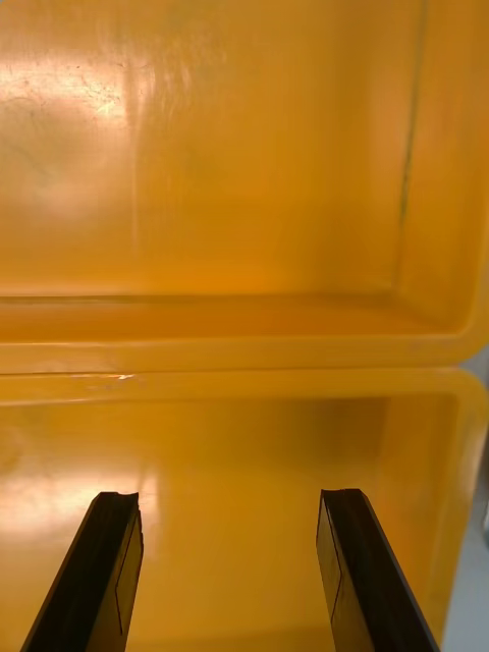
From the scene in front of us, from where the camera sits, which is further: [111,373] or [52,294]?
[52,294]

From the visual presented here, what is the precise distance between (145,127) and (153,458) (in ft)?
0.649

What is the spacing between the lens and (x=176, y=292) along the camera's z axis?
23.2 cm

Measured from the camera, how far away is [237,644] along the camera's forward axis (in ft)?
1.004

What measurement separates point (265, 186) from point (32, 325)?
0.459 feet

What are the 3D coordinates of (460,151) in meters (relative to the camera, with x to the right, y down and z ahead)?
(0.103, -0.075, 0.180)

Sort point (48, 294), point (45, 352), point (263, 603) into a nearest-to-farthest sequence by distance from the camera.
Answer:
point (45, 352) → point (48, 294) → point (263, 603)

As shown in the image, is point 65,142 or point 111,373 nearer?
point 111,373

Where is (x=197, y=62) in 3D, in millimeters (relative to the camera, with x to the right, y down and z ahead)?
(-19, -129, 202)

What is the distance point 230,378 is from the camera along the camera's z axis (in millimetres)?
178

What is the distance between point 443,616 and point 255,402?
6.33 inches

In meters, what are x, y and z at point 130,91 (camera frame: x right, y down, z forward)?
(-0.053, -0.115, 0.203)

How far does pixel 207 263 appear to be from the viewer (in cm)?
22.9

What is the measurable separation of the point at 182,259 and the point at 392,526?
21.5 cm

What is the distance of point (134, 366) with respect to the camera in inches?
6.82

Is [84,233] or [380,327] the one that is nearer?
[380,327]

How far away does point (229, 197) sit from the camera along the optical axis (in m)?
0.220

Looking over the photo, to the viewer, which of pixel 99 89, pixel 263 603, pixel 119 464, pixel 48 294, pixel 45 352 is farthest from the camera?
pixel 263 603

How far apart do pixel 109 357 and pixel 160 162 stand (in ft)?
0.357

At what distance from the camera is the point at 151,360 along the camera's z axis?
17.3 cm

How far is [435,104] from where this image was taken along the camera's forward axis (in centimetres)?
20.0

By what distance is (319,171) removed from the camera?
8.67 inches

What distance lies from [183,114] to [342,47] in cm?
8.9
